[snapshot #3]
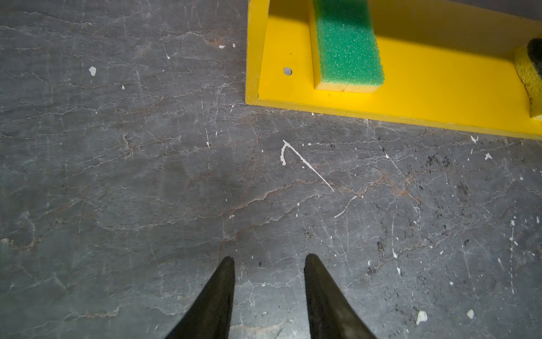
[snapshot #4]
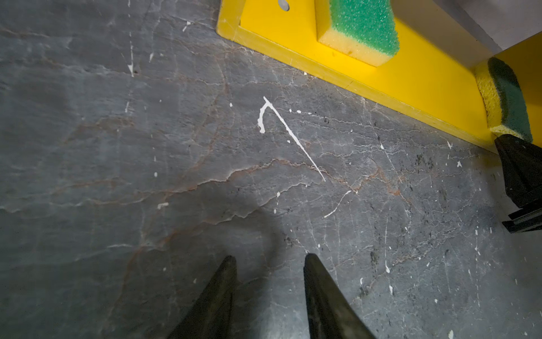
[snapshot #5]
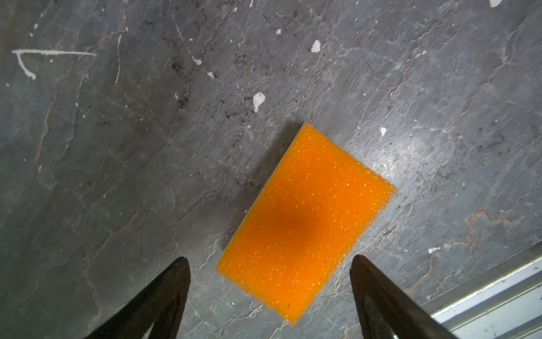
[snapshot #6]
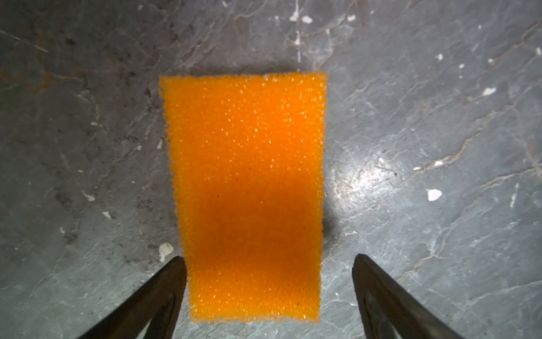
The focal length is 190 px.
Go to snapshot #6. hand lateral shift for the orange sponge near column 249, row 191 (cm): 1.0 left
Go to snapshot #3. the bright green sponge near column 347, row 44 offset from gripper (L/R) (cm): 8.5 right
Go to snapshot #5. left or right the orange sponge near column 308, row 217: right
